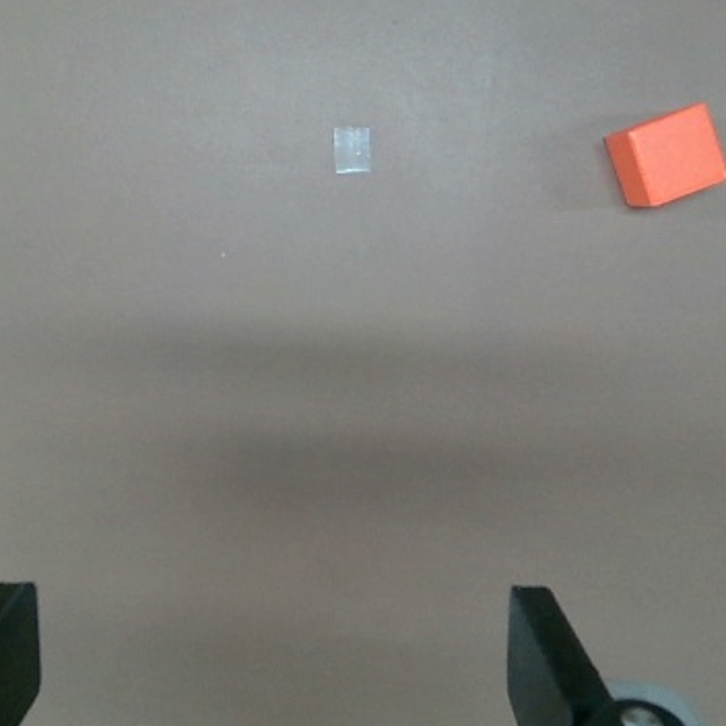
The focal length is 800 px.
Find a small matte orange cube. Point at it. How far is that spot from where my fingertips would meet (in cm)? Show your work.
Where the fingertips would meet: at (276, 604), depth ≈ 16.4 cm
Small matte orange cube: at (665, 157), depth ≈ 48.2 cm
Ahead = object depth - fingertip depth = 48.2 - 16.4 = 31.8 cm
Right of the fingertips ≈ 21.5 cm
Down from the fingertips ≈ -14.9 cm
Total distance = √(ahead² + right² + down²) = √(31.8² + 21.5² + (-14.9)²) = 41.2 cm
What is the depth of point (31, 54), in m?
0.541
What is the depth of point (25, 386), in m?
0.570
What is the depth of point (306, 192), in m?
0.543
